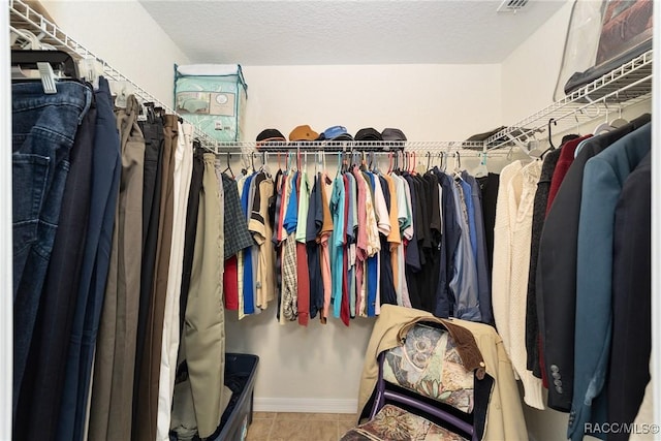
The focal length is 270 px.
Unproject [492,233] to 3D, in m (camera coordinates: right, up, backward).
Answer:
(0.85, -0.07, -1.41)

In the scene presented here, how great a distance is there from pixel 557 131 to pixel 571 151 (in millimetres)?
711

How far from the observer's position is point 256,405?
6.16 ft

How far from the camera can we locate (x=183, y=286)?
1014 millimetres

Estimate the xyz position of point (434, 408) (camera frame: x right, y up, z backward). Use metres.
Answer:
(0.50, -0.90, -1.27)

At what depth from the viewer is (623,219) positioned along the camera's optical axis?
609mm

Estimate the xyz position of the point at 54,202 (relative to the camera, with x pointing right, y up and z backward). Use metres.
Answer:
(-0.55, 0.04, -0.53)

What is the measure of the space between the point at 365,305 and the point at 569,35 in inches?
59.1

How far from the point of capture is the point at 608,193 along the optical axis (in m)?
0.66

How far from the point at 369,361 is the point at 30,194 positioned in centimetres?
147

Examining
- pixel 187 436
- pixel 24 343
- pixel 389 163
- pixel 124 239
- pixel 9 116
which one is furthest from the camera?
pixel 389 163

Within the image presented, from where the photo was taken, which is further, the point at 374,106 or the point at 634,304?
the point at 374,106

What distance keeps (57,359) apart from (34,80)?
0.60 m

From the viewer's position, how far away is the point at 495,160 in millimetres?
1828

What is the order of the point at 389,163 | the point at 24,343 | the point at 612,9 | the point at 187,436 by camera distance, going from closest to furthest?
the point at 24,343 < the point at 612,9 < the point at 187,436 < the point at 389,163

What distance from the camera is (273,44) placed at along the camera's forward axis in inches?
65.4

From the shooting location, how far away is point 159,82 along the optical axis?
154 cm

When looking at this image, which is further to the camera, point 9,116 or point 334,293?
point 334,293

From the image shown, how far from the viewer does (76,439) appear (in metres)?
0.60

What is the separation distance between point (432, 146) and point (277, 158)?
105 cm

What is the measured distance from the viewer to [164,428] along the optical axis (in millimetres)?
825

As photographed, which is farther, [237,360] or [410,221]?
[237,360]

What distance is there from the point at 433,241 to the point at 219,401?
122cm
